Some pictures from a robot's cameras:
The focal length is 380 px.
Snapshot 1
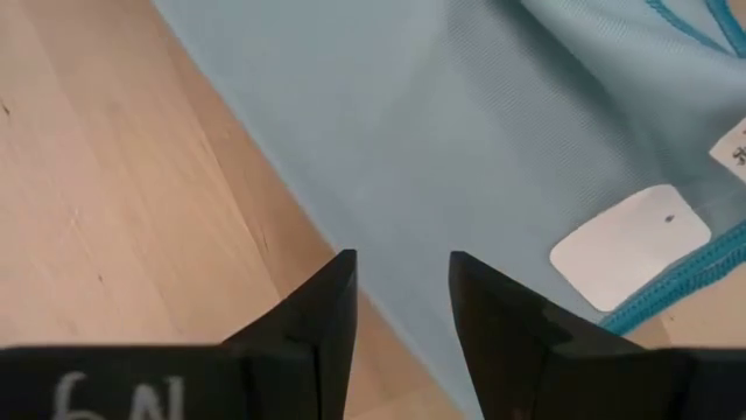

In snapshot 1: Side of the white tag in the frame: right.
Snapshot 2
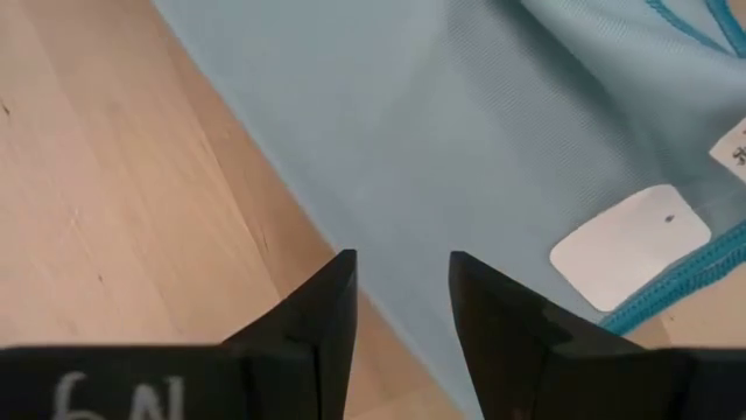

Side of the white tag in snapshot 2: right.
